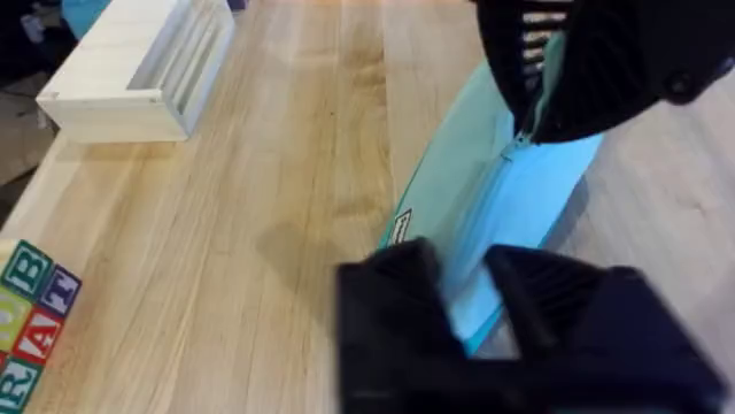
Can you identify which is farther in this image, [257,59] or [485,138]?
[257,59]

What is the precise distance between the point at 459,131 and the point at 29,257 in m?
0.27

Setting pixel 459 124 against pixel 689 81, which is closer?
pixel 689 81

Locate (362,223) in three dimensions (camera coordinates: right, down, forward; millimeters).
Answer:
(-1, 9, 307)

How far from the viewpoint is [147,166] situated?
1.193 ft

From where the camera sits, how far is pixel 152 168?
1.188ft

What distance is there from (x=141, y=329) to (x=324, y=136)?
0.662 feet

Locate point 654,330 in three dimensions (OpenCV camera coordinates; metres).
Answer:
(0.078, 0.032, 0.113)

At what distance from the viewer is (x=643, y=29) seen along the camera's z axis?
11.5 centimetres

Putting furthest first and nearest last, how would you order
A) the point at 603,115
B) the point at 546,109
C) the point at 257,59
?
the point at 257,59 → the point at 546,109 → the point at 603,115

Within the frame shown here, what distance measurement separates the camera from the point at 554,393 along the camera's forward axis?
9.6cm

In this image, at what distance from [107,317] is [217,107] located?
8.31 inches

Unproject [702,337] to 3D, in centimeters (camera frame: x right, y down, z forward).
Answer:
(19.3, 7.2, 23.9)

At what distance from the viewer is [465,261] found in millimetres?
195

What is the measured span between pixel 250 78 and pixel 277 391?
0.998 feet

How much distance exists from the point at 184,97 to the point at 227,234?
0.15m

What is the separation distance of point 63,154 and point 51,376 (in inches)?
8.32

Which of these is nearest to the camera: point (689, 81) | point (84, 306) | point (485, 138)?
point (689, 81)

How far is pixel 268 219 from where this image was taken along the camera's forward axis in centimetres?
31.8

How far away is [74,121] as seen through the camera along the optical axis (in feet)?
1.20

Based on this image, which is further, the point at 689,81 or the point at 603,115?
the point at 603,115

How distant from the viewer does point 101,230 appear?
1.074 ft

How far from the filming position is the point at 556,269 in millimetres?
144
